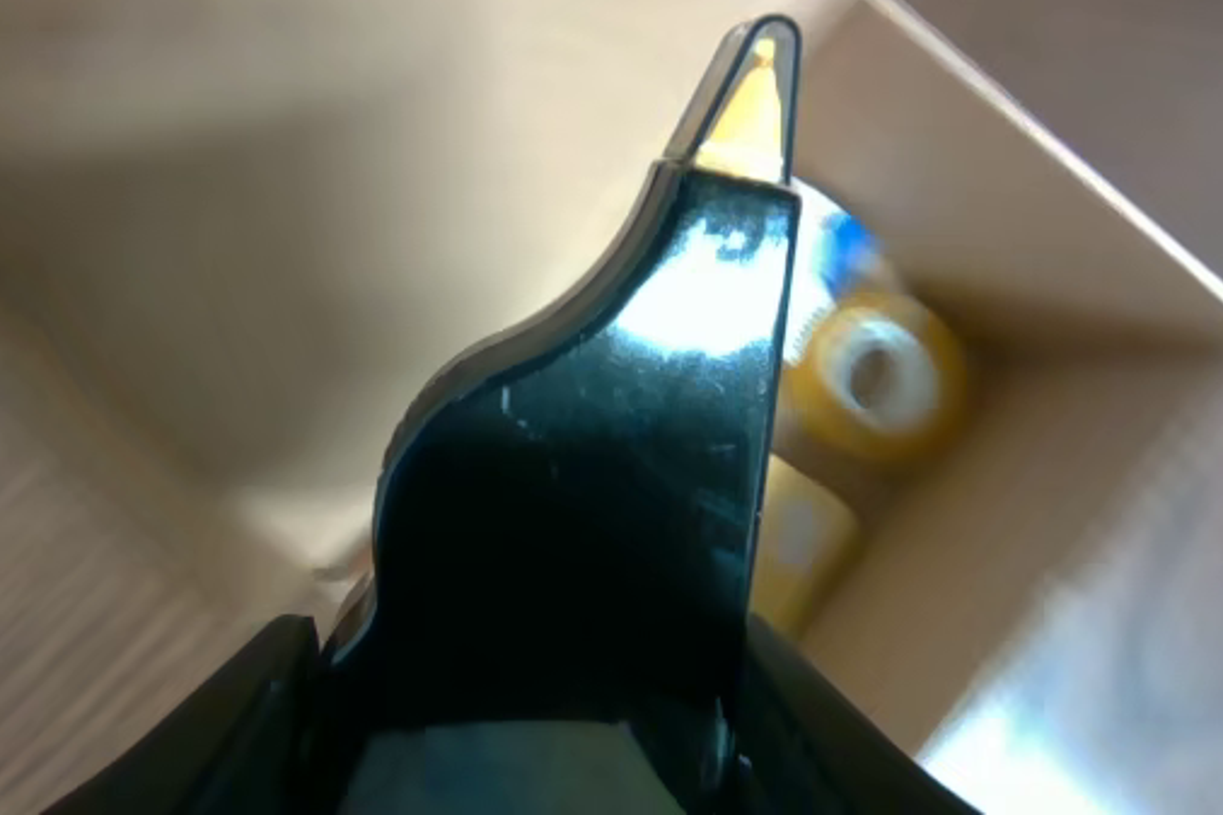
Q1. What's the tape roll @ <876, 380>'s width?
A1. Approx. 5.9cm.

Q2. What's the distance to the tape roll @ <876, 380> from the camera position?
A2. Approx. 26.5cm.

